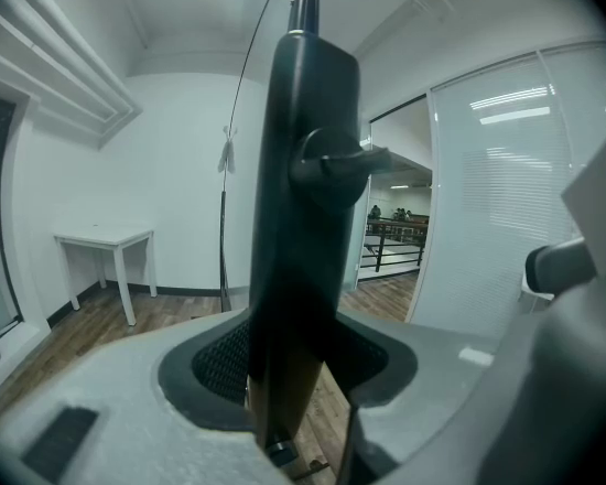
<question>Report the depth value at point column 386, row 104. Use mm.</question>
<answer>1605</answer>
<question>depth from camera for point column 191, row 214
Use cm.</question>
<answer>146.0</answer>
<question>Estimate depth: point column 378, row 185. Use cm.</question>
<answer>293.2</answer>
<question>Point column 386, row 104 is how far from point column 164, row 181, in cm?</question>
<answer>275.6</answer>
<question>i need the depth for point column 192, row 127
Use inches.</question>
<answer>49.2</answer>
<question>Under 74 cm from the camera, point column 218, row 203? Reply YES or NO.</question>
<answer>NO</answer>
